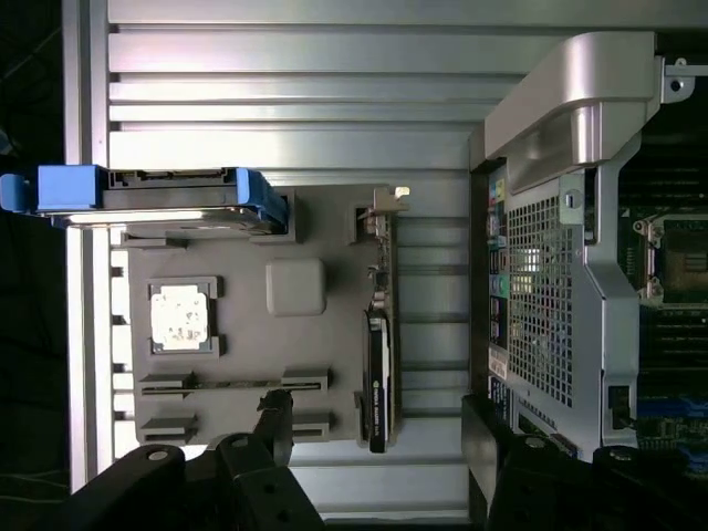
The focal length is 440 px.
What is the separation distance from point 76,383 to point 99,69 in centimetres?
26.2

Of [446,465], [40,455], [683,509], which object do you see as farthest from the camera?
[40,455]

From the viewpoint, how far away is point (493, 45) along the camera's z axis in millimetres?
357

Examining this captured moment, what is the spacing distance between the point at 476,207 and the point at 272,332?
0.192 metres

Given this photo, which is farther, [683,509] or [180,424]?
[180,424]

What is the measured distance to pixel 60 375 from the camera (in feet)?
4.034

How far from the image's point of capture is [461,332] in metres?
0.362

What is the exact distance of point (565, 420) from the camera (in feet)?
0.744

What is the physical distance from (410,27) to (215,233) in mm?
234

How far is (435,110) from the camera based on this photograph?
0.359 metres

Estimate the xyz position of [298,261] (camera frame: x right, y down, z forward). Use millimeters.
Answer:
(-27, -5, 215)

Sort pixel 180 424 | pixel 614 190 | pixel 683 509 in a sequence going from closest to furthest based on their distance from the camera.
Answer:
pixel 683 509 < pixel 614 190 < pixel 180 424

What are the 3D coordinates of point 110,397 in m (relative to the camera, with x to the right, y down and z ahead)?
(-0.203, 0.106, 0.361)

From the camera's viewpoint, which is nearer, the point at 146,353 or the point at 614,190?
the point at 614,190

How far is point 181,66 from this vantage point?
0.359 meters

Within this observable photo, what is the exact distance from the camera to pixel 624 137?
0.639 feet

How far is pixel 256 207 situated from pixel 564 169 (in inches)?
6.17

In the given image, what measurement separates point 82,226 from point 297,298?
0.124 m

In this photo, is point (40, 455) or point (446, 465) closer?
point (446, 465)

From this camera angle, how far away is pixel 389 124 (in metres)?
0.360

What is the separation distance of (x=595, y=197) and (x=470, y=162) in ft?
0.466

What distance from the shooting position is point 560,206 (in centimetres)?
20.8

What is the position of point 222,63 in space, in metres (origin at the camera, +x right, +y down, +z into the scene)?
(-0.108, -0.172, 0.358)
